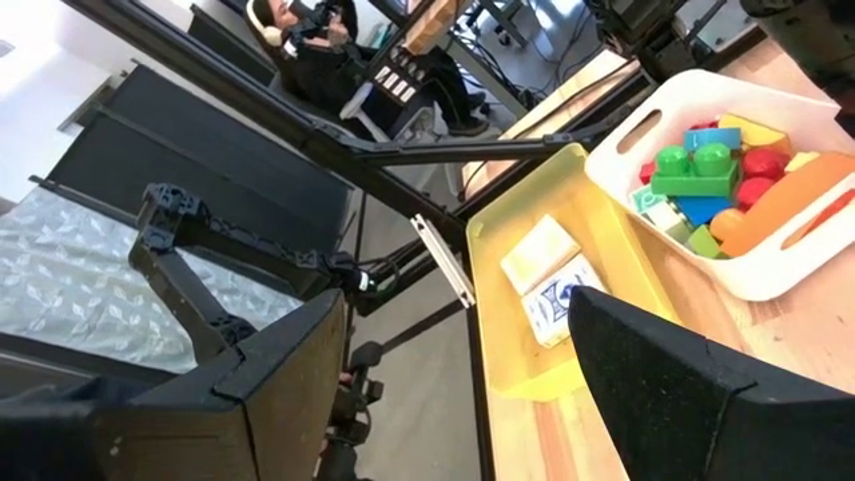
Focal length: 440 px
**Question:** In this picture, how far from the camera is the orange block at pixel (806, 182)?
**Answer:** About 29.6cm

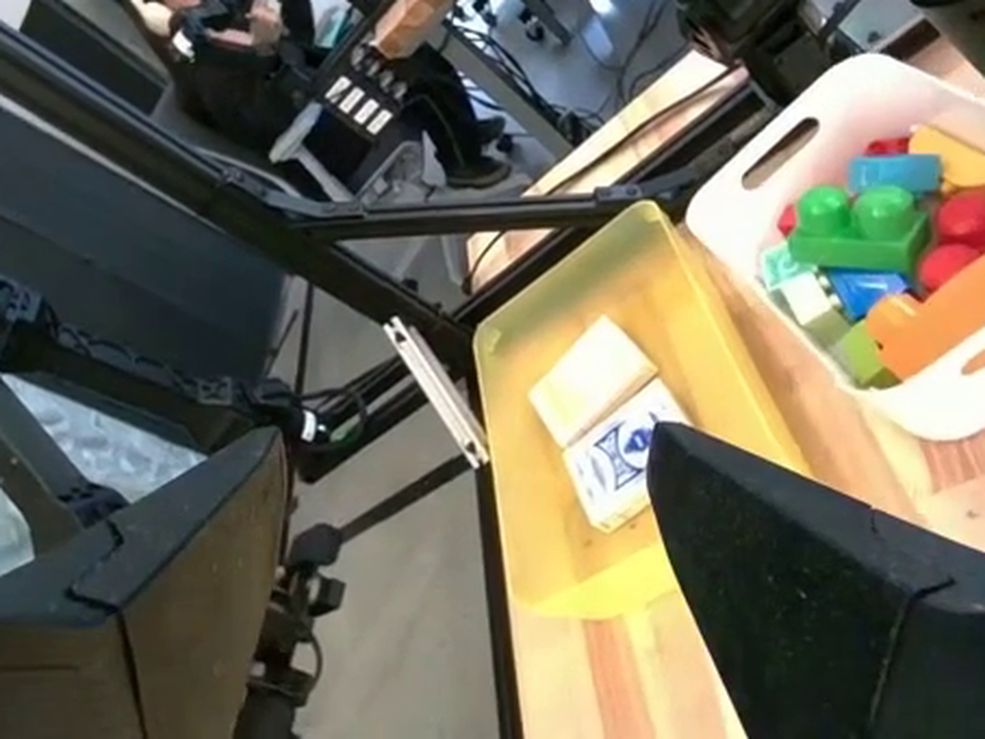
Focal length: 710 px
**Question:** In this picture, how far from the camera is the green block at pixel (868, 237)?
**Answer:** About 37.8cm

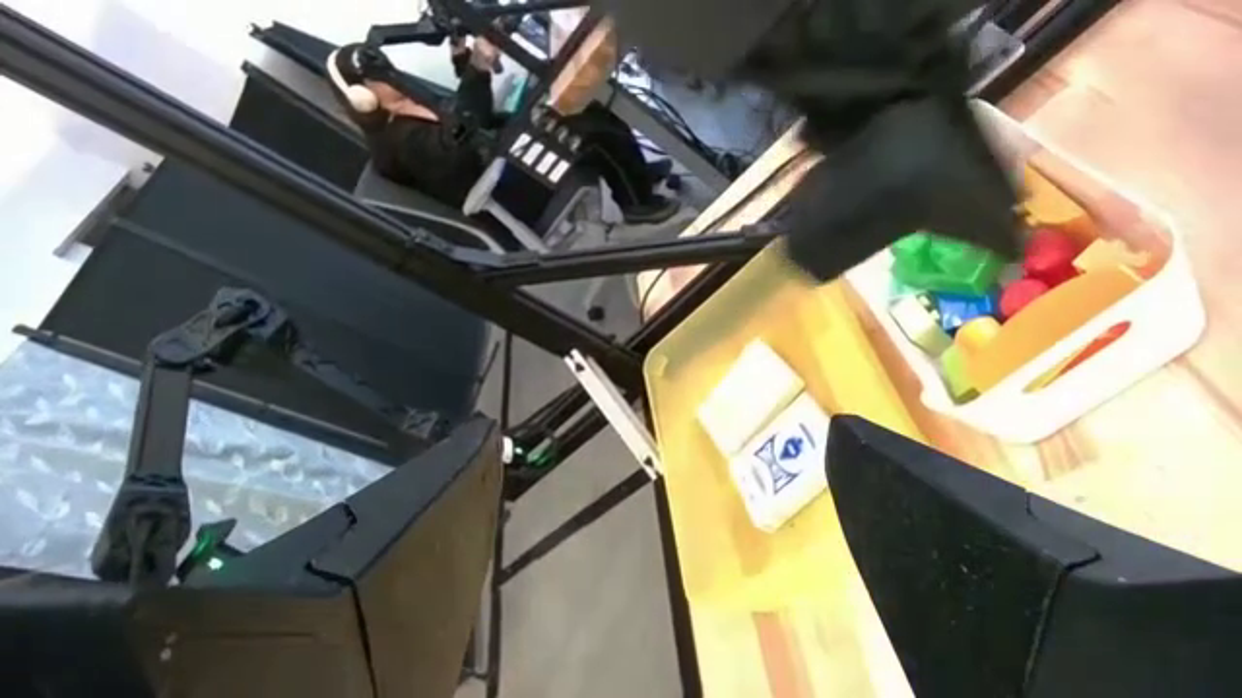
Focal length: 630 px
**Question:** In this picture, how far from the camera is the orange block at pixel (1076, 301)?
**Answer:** About 31.3cm

